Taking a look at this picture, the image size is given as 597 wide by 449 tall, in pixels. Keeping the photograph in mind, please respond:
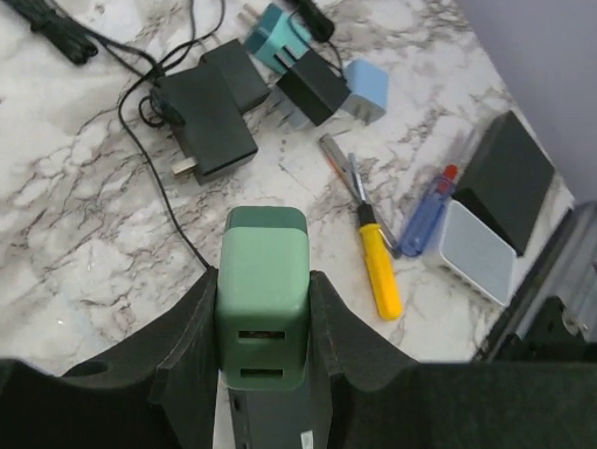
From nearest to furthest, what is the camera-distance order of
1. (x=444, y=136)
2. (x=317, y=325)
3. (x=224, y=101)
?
(x=317, y=325) → (x=224, y=101) → (x=444, y=136)

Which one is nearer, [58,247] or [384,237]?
[58,247]

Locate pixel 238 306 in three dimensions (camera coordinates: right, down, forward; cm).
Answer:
(-1.6, 2.1, 11.9)

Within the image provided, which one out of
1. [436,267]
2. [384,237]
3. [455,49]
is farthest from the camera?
[455,49]

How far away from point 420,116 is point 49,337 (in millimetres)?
407

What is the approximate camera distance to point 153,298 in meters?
0.293

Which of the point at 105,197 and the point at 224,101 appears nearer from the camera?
the point at 105,197

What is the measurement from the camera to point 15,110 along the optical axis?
10.93 inches

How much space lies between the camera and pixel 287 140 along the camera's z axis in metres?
0.388

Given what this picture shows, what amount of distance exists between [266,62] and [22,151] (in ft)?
0.681

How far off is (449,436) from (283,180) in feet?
1.142

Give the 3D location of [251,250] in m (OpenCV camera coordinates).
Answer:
(-0.014, 0.008, 0.133)

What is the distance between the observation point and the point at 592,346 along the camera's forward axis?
17.14 inches

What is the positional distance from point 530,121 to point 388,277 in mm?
410

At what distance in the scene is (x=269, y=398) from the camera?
11.50 inches

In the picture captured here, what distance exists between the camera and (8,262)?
0.254 metres

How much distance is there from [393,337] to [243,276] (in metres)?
0.296

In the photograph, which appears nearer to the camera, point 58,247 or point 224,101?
point 58,247

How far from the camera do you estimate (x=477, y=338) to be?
0.451 metres

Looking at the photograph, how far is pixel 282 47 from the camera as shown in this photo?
0.361m

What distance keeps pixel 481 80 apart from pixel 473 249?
0.855 ft

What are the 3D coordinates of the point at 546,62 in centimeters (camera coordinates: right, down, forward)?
(32.4, -21.2, 60.3)

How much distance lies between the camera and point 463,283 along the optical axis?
461 millimetres
